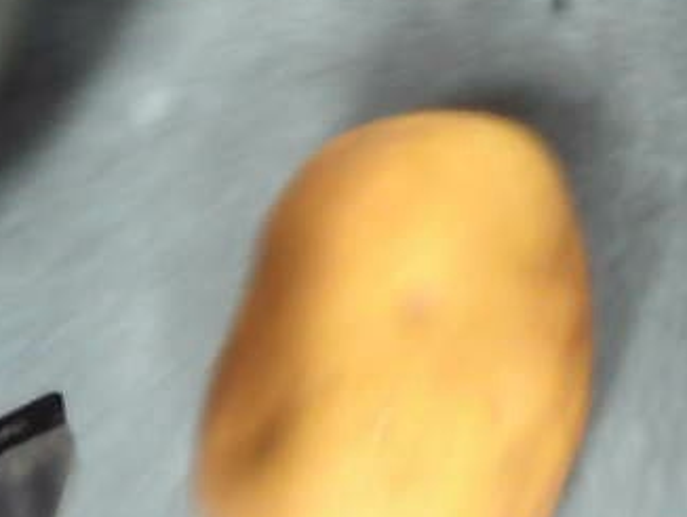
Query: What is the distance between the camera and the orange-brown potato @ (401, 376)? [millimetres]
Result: 134 millimeters
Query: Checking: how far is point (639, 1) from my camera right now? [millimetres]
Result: 185 millimeters
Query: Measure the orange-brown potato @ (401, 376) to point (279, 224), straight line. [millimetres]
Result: 35 millimeters
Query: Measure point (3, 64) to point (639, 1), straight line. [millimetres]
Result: 134 millimeters
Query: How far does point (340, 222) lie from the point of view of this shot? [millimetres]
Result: 143 millimeters
